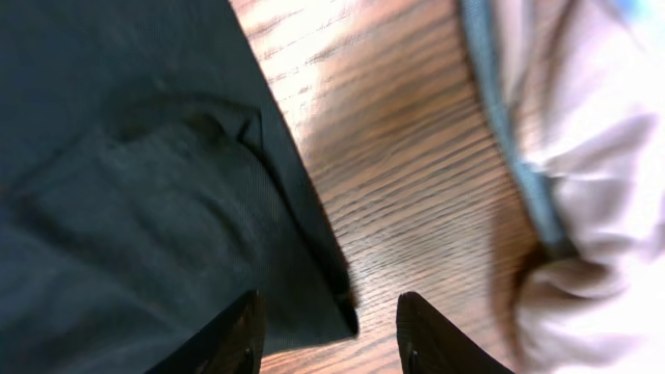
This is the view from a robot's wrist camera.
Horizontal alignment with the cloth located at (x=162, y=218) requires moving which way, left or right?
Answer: Left.
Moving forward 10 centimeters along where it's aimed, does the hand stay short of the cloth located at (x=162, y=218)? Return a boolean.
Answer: False
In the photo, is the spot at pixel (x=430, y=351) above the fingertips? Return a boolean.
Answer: False.
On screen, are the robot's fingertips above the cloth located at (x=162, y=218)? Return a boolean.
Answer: False.
